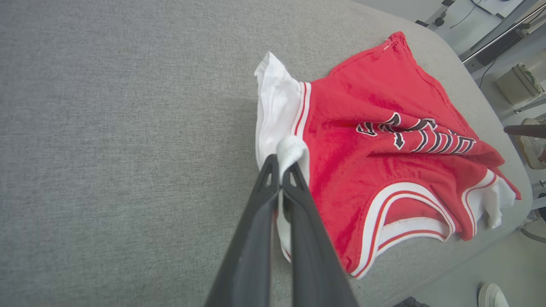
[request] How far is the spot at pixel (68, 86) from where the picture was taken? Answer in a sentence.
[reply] The spot at pixel (68, 86) sits about 6.0 in away.
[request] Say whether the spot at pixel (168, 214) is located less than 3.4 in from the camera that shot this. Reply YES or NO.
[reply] NO
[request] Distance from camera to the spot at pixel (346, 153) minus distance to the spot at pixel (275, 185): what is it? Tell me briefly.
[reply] Just about 5.2 in.
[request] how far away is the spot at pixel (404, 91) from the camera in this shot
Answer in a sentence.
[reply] That's 11.7 in.
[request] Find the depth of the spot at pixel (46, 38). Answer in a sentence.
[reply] The camera is 6.2 in from the spot at pixel (46, 38).
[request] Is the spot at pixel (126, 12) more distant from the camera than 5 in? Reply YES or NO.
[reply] YES
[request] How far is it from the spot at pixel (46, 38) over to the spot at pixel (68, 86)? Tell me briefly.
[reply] About 2.1 in apart.
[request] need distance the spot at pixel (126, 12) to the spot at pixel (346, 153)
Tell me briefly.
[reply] roughly 10.1 in
